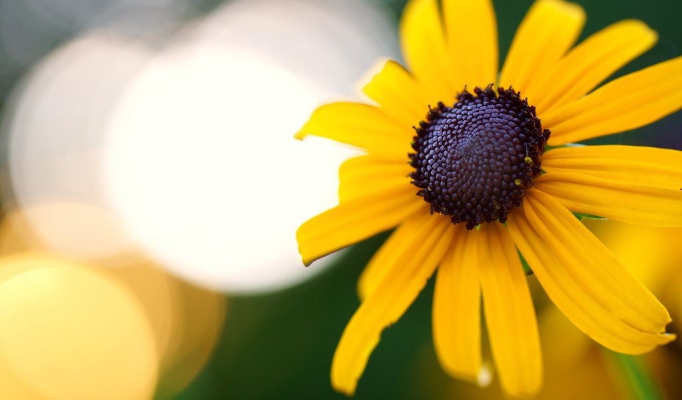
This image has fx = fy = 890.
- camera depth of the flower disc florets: 0.103m
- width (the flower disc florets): 0.017m
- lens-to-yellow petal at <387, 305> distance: 0.106m
